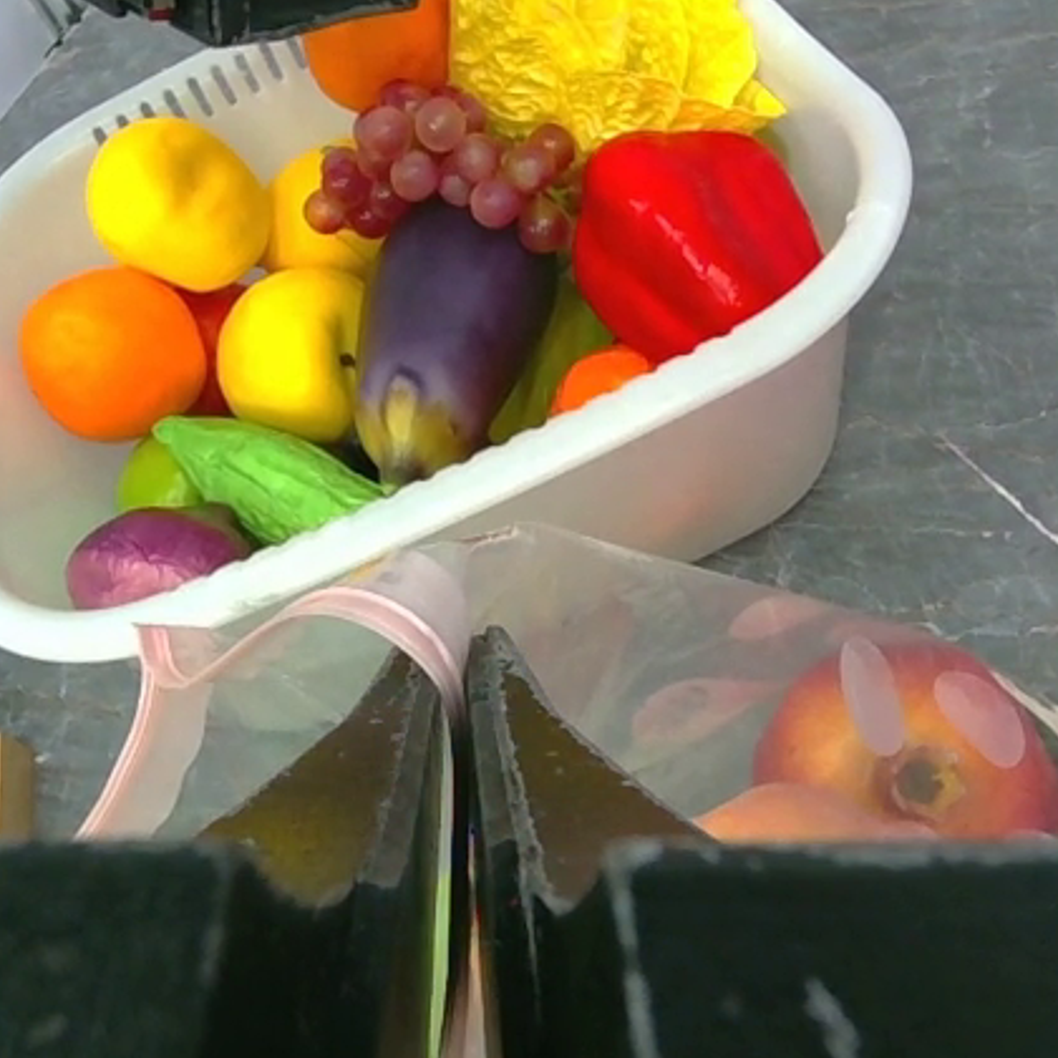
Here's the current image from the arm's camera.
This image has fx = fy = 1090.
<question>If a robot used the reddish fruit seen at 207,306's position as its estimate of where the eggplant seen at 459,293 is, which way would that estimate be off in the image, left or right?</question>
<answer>Left.</answer>
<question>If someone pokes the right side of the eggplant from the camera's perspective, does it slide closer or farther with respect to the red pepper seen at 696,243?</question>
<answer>Farther.</answer>
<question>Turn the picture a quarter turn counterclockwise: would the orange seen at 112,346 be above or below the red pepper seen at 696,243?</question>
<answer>Below.</answer>
